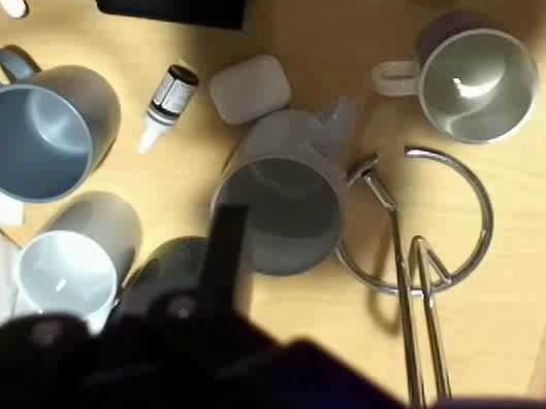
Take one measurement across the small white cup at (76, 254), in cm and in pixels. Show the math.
Real span ≈ 7.8 cm
Opposite edges: (34, 236), (124, 276)
Span in pixels = √((124 − 34)² + (276 − 236)²) = 98 px
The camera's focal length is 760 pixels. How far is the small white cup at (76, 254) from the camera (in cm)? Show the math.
Depth = focal length × real span ÷ span in pixels = 760 × 7.8 ÷ 98 = 60.5 cm
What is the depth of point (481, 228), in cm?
63.1
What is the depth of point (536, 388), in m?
0.683
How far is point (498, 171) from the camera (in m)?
0.613
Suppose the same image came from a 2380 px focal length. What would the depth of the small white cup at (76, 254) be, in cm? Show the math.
Depth = focal length × real span ÷ span in pixels = 2380 × 7.8 ÷ 98 = 189.4 cm
